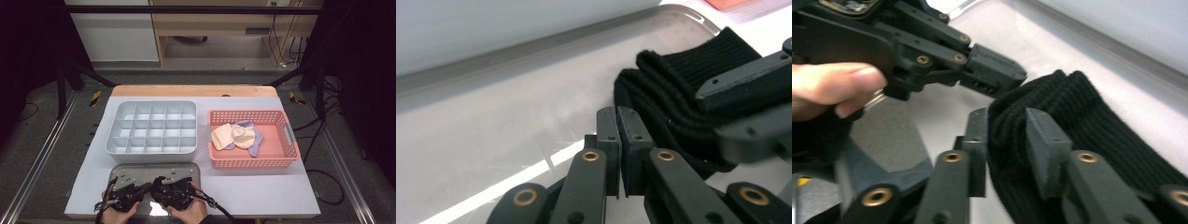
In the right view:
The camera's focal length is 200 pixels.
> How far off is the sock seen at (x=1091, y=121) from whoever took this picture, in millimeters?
approx. 106 millimeters
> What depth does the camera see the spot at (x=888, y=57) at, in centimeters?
approx. 9.8 centimeters
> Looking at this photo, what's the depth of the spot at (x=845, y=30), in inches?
approx. 3.5 inches
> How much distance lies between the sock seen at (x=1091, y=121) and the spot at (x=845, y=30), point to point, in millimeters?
approx. 125 millimeters
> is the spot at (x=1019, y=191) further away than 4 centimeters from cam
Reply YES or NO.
YES
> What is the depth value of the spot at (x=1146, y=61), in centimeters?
approx. 14.4 centimeters
